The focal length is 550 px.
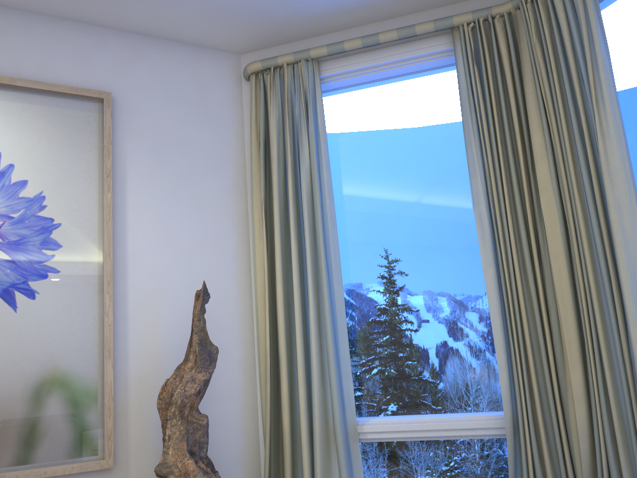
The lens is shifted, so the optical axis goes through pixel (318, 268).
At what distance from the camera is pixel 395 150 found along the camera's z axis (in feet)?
7.80

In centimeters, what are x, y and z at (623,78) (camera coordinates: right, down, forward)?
(105, -66, 191)

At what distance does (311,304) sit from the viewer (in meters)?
2.21

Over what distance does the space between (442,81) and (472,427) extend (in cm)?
143

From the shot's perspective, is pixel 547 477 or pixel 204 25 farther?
pixel 204 25

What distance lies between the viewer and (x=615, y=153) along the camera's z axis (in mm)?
1799

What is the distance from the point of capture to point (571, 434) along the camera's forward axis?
1895 millimetres

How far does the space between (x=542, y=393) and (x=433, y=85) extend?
1.33m

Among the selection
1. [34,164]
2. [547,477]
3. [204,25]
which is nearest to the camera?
[547,477]

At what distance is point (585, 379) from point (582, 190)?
25.8 inches

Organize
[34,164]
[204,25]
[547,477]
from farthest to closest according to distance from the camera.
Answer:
[204,25] → [34,164] → [547,477]

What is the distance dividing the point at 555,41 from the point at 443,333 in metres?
1.16

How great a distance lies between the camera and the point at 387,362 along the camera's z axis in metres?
2.25

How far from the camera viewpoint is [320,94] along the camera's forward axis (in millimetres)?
2390

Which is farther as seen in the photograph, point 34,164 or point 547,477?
point 34,164

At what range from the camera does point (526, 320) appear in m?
2.01

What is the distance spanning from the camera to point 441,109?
234 centimetres

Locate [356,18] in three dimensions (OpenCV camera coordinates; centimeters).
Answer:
(16, -108, 237)

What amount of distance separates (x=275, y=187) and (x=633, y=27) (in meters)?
1.42

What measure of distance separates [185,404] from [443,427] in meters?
0.96

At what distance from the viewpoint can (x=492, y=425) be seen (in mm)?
2037

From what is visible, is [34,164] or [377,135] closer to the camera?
[34,164]

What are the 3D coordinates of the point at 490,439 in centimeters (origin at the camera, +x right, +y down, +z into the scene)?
(64, 63, 205)
